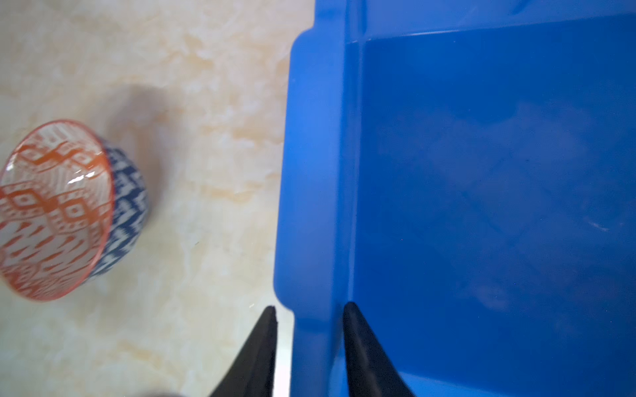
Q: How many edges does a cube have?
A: Twelve edges
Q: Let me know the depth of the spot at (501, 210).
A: 134 millimetres
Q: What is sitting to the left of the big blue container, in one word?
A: Bowl
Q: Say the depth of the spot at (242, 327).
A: 174 millimetres
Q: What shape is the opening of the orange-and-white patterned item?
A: Its opening is round.
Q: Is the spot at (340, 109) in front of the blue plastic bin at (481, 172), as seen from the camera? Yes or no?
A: yes
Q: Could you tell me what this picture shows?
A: A blue plastic bin and a small patterned bowl sit on a pale mottled surface, with two black gripper fingers at the bottom edge.
